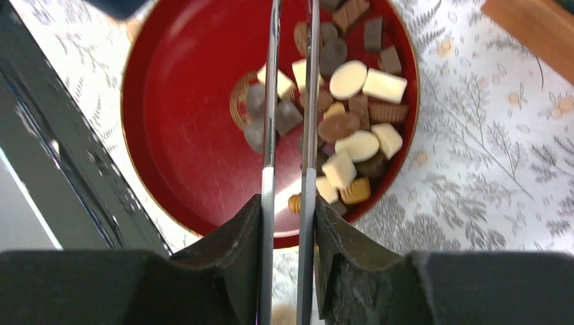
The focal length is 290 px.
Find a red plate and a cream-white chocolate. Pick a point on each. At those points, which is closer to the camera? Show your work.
Red plate: at (200, 47), depth ≈ 31.9 cm
Cream-white chocolate: at (385, 86), depth ≈ 26.8 cm
Depths: 26.8 < 31.9
Closer: cream-white chocolate
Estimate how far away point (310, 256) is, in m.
0.120
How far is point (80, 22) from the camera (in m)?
0.350
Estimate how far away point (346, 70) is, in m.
0.275
